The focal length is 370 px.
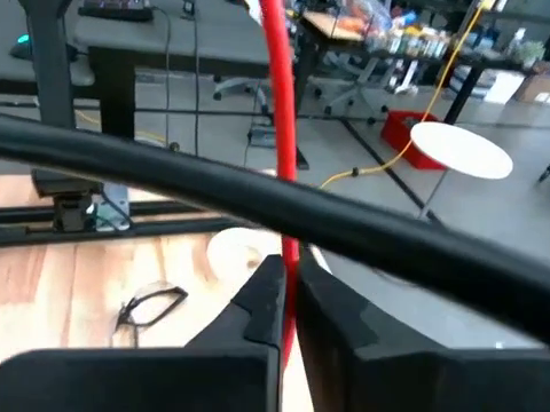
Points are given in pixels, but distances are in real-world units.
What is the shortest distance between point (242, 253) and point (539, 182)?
10.332 feet

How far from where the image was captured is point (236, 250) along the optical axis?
615mm

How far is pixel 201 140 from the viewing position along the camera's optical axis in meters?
2.49

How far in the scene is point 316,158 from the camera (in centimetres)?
258.0

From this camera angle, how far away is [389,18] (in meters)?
2.11

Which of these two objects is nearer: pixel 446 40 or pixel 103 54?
pixel 103 54

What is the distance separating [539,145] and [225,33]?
3.69 metres

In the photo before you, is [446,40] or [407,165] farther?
[407,165]

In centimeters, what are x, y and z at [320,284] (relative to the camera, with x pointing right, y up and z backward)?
(1.0, -1.8, -8.5)

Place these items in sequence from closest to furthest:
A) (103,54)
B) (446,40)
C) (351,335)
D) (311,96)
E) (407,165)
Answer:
1. (351,335)
2. (103,54)
3. (446,40)
4. (407,165)
5. (311,96)

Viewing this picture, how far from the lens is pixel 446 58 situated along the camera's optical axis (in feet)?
7.30

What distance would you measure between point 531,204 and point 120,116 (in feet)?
9.27

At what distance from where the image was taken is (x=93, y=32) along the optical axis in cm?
71.4

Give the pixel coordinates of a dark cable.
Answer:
[227,189]

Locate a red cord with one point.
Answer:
(277, 115)

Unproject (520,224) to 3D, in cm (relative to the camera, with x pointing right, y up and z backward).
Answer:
(156.1, -12.1, -242.3)

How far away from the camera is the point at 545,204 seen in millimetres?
2698

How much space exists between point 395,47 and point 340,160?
805 mm

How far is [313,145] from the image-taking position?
2.72 m
